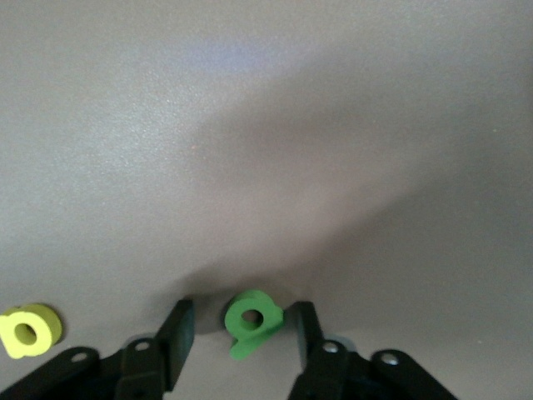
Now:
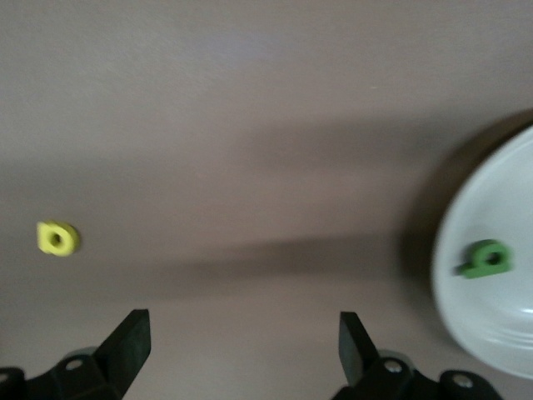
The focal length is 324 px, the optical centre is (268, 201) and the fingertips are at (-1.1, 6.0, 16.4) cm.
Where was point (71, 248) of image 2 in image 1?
[51, 338]
